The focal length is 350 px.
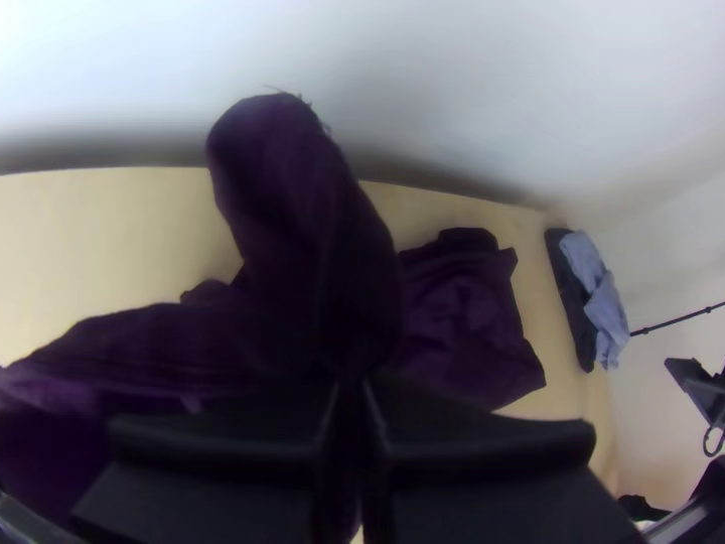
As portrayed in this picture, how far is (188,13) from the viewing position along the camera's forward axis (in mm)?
220

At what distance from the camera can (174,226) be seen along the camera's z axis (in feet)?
0.877

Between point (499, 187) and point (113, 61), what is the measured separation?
80.1 cm

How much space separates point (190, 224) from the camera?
27.6cm

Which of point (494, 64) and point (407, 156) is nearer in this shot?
point (494, 64)

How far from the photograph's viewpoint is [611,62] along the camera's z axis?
368mm

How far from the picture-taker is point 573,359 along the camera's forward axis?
1.918 ft

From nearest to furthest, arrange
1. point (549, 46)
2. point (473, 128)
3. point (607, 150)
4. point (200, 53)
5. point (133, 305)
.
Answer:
1. point (133, 305)
2. point (200, 53)
3. point (549, 46)
4. point (473, 128)
5. point (607, 150)

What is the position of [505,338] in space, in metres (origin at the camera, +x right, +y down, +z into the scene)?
(0.183, 0.084, 0.409)

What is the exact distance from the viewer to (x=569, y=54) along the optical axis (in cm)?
35.9

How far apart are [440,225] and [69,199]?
1.423 ft

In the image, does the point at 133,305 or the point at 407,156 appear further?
the point at 407,156

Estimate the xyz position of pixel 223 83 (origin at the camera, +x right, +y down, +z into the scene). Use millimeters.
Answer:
(-151, -209, 319)

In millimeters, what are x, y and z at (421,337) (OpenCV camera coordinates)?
(63, 70, 361)

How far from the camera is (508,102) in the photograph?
0.463 metres

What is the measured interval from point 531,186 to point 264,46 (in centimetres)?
75.6

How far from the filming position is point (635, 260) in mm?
1405

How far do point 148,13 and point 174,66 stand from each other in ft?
0.248

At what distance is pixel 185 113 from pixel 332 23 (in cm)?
19.7

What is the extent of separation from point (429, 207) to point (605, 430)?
69.3 cm

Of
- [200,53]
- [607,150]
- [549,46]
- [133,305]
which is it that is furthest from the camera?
[607,150]

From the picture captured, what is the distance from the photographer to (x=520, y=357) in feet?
1.325

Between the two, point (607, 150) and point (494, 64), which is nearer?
point (494, 64)
